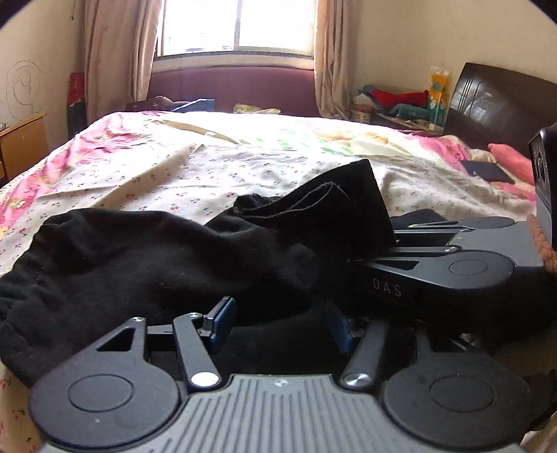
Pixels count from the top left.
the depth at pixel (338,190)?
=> 14.6 centimeters
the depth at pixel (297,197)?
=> 16.7 centimeters
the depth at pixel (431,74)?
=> 132.7 centimeters
